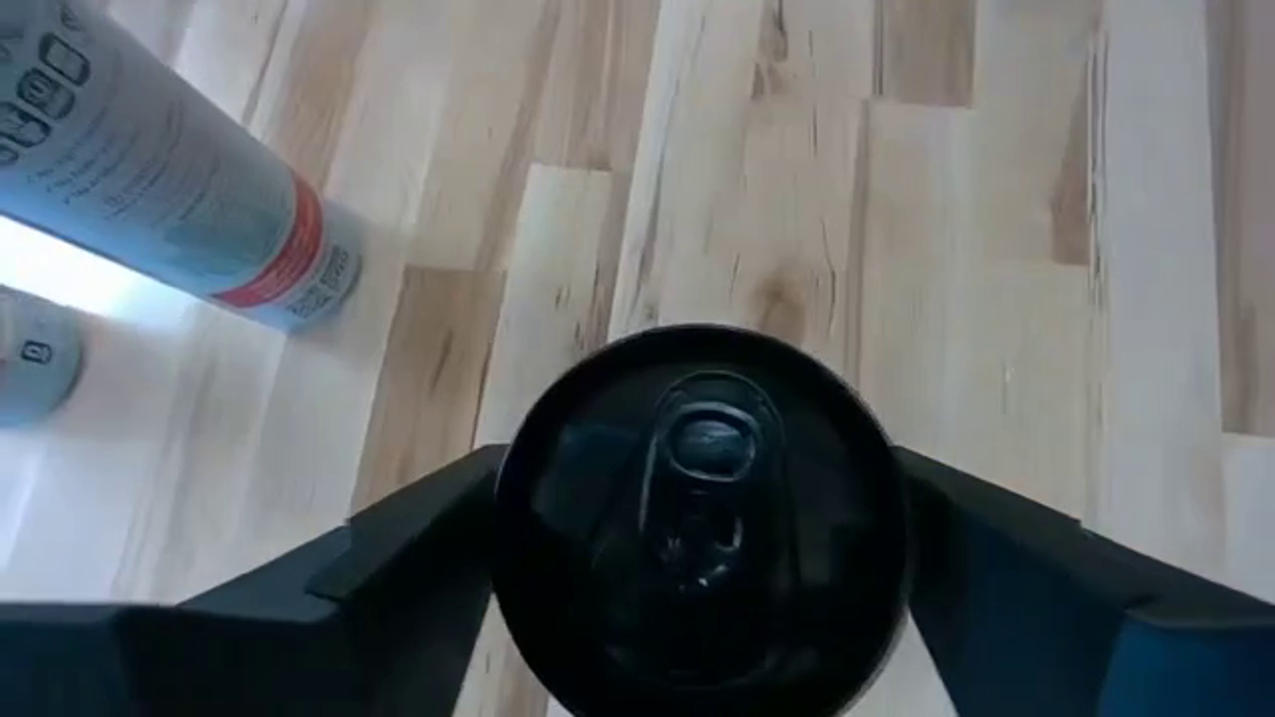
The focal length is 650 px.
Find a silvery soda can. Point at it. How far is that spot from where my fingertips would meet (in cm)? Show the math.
Where the fingertips would meet: at (701, 476), depth ≈ 11.0 cm
Silvery soda can: at (140, 176), depth ≈ 16.4 cm
Ahead = object depth − fingertip depth = 16.4 − 11.0 = 5.4 cm
Right of the fingertips ≈ -13.9 cm
Down from the fingertips ≈ -6.7 cm
Straight-line distance = √(ahead² + right² + down²) = √(5.4² + (-13.9)² + (-6.7)²) = 16.3 cm
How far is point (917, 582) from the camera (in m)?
0.092
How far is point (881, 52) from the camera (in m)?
0.268
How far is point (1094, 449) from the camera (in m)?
0.227
